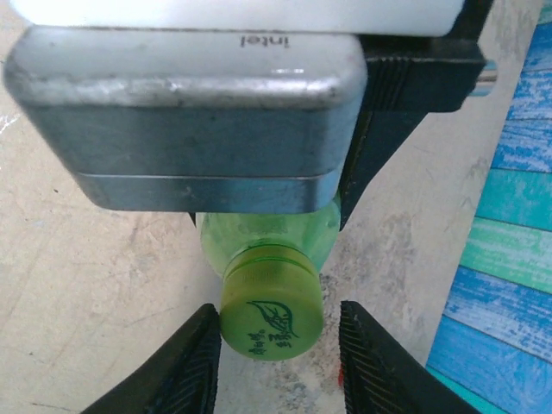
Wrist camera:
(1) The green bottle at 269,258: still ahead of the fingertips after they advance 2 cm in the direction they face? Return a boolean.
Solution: false
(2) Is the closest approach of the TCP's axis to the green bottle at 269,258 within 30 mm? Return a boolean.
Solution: true
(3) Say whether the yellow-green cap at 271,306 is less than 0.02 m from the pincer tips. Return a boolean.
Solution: true
